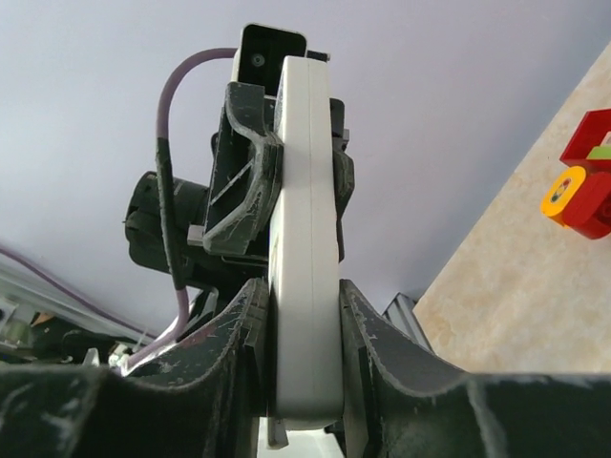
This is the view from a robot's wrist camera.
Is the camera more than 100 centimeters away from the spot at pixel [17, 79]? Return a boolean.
False
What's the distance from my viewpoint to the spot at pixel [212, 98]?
About 60.7 centimeters
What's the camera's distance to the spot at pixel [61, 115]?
About 61.2 centimeters
